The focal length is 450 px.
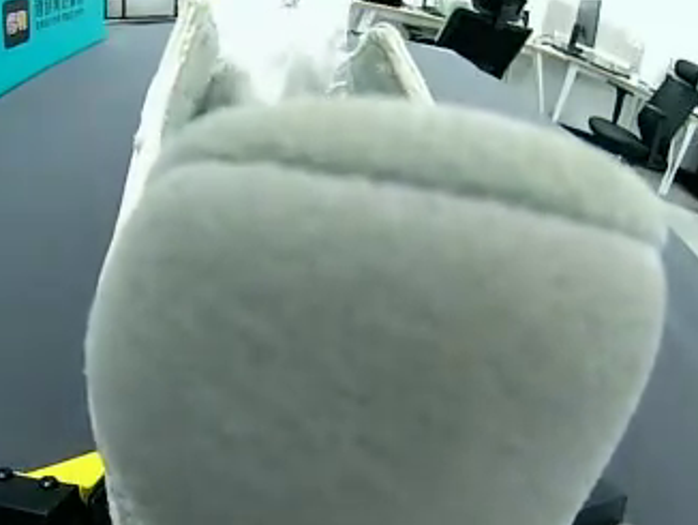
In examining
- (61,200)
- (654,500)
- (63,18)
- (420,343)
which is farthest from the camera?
(63,18)

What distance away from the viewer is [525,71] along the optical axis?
114.37 inches

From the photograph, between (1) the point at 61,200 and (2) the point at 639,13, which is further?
(2) the point at 639,13

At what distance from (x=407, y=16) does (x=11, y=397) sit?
2650 millimetres

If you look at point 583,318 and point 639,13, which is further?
point 639,13

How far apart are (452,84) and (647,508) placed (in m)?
0.588

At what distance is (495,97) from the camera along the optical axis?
0.594 metres

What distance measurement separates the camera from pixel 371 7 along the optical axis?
2336 mm

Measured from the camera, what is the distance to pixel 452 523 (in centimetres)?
4.5

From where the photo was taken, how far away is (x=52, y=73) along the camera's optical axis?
42.6 cm

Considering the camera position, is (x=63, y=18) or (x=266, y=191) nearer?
(x=266, y=191)

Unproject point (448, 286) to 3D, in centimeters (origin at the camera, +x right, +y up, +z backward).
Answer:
(1.0, -0.2, -4.3)

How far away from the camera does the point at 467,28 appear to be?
6.511 ft

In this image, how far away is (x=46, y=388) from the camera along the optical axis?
12.7 centimetres

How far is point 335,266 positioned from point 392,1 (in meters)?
2.791

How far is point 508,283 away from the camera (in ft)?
0.142

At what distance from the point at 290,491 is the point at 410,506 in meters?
0.013

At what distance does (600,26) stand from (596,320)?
3925 millimetres

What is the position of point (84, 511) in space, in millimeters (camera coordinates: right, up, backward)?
(-48, -46, -63)

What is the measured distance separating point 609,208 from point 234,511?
5.5 cm

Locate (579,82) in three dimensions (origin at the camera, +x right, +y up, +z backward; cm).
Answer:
(181.3, 138.9, -299.2)

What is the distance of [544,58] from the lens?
2.758 m

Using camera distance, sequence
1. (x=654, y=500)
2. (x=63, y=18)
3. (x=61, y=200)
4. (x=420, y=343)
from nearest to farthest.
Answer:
(x=420, y=343) → (x=654, y=500) → (x=61, y=200) → (x=63, y=18)
